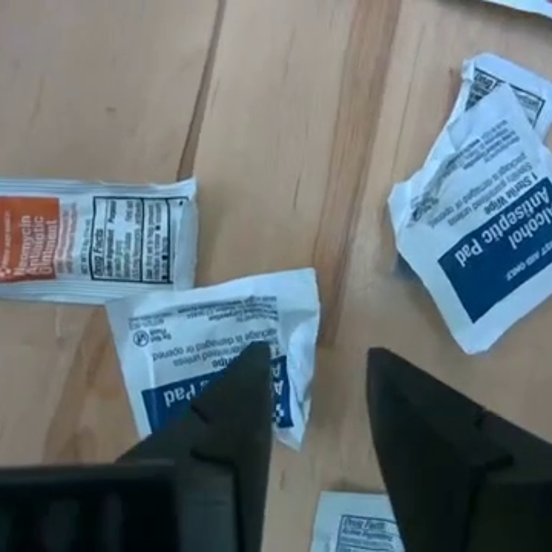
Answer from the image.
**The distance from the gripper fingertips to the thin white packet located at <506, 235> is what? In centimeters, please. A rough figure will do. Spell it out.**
six centimetres

